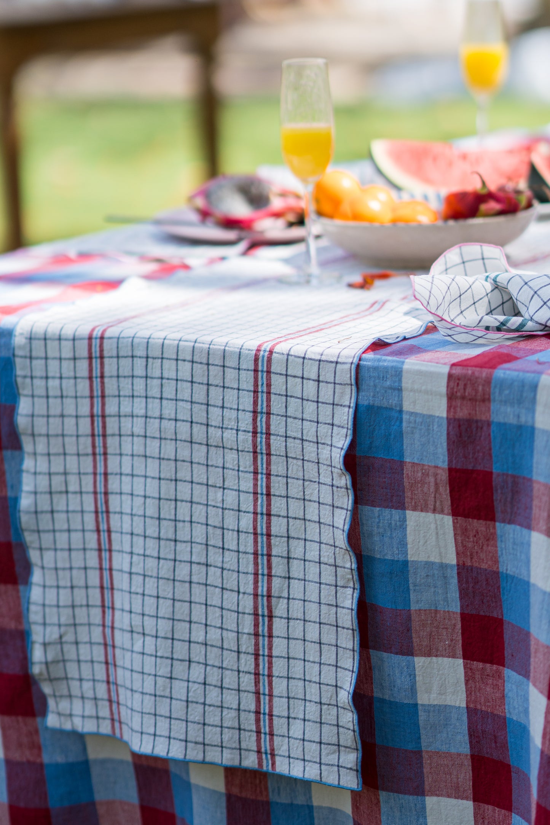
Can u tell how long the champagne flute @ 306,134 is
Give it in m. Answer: It measures roughly 0.233 m.
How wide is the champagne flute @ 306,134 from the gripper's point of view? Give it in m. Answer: Close to 0.053 m.
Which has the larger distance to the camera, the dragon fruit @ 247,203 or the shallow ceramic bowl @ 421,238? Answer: It would be the dragon fruit.
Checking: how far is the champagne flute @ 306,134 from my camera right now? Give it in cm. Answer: About 140.3 cm from the camera.
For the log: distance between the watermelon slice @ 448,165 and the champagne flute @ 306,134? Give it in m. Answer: The distance is about 0.406 m.
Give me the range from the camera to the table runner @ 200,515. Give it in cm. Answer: Around 120.8 cm.
